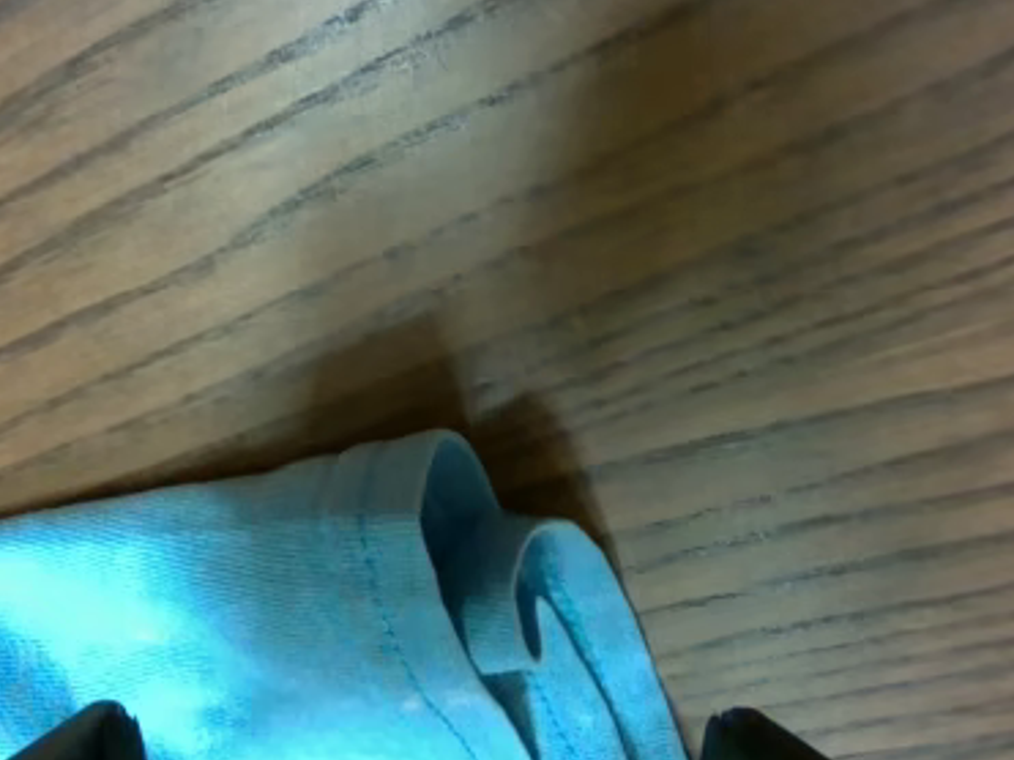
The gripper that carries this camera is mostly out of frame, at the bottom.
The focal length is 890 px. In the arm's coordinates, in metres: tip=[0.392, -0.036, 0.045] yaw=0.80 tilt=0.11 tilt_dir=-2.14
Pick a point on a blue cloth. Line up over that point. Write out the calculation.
Blue cloth: pixel (362, 646)
Going straight down, the gripper lands at: (438, 605)
Offset right in the image ≈ -0.011 m
Offset up in the image ≈ -0.010 m
Image right, in the arm's axes = (cos(yaw), sin(yaw)) = (cos(0.80), sin(0.80)) = (0.697, 0.717)
Image up, in the arm's axes = (-sin(yaw), cos(yaw)) = (-0.717, 0.697)
Move = offset right × image right + offset up × image up = -0.011 × (0.697, 0.717) + (-0.010) × (-0.717, 0.697) = (0.000, -0.015) m
New position = tip + move = (0.392, -0.036) + (0.000, -0.015) = (0.392, -0.051) m
Length of the move = √(0.000² + (-0.015)²) = 0.015 m
Lined up already (within 0.02 m)? 0.015 < 0.02, so yes
